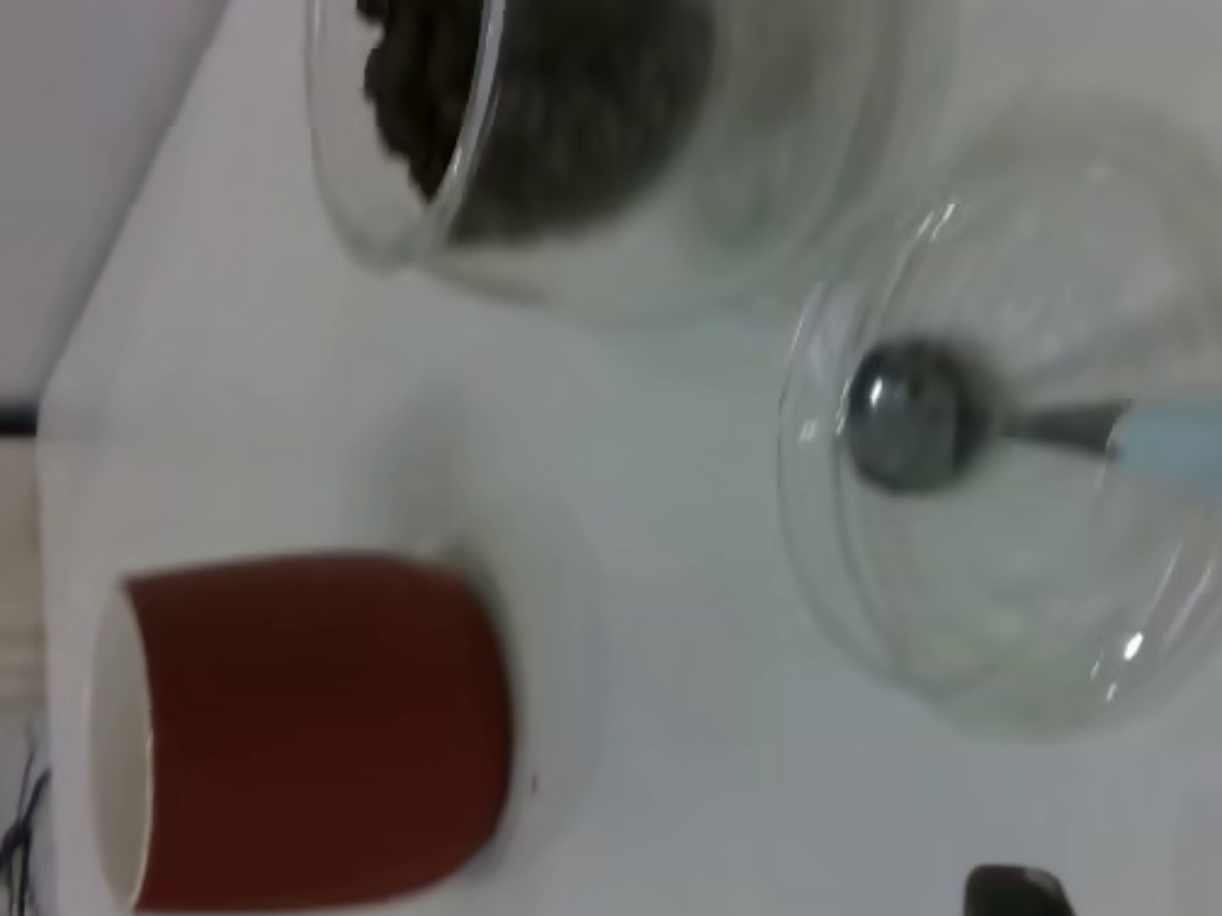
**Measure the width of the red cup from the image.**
~4.4 inches.

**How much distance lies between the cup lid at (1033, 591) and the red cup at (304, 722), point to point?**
~7.5 inches.

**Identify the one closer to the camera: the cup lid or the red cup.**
The cup lid.

